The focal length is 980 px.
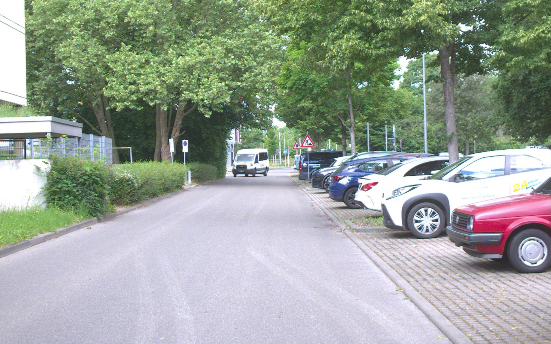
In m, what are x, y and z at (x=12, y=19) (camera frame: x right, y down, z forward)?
(-9.43, -5.33, 35.49)

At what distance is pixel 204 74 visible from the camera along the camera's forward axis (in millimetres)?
53046

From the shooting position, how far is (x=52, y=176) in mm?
23198

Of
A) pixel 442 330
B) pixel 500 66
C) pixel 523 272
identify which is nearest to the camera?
pixel 442 330

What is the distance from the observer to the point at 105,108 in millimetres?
63915

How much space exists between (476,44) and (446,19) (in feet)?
8.33

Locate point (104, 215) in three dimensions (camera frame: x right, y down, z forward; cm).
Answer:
(-408, 113, 2374)

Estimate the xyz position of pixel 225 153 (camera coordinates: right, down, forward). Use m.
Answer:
(-3.34, -1.01, 68.33)

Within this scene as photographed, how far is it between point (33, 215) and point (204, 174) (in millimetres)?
36265

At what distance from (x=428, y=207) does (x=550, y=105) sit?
2610 cm

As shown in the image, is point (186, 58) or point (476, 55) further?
point (186, 58)

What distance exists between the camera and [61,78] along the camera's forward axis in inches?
2241

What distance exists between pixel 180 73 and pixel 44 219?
3392 cm

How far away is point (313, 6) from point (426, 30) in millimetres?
2365

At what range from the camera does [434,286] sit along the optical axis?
11.5 m

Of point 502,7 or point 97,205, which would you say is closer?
point 502,7

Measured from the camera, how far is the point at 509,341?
792cm

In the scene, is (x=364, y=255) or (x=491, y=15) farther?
(x=491, y=15)

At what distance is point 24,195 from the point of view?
2328cm

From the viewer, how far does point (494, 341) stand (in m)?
8.05

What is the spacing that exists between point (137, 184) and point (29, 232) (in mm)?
12688

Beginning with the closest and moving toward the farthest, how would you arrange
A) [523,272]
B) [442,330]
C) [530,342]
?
[530,342] → [442,330] → [523,272]

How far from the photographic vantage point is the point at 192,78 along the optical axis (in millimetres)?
53549
